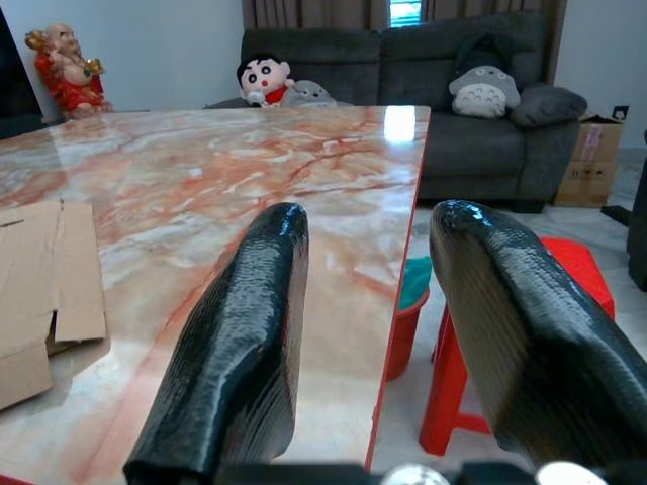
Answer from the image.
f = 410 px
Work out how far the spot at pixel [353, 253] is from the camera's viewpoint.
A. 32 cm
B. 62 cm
A
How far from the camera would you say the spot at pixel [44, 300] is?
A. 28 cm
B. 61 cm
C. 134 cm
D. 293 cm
A
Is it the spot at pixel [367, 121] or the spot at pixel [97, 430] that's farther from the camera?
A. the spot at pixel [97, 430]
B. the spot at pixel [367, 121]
B
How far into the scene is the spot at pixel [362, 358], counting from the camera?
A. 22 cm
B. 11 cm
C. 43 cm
A
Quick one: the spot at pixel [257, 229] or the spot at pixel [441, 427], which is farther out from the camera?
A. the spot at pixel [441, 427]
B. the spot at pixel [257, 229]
A
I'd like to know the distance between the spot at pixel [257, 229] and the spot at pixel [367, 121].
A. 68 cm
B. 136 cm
A
